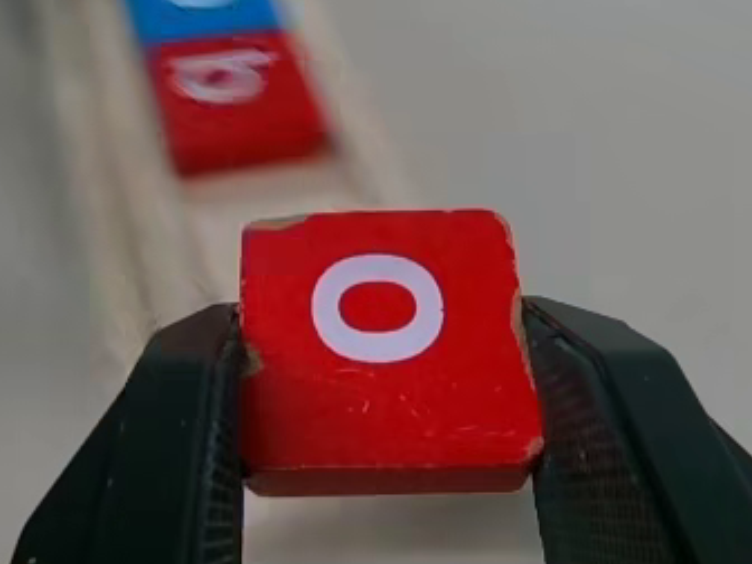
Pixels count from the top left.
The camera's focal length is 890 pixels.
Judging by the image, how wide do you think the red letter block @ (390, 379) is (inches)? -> 1.1in
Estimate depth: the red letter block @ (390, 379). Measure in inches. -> I'd estimate 3.4in.
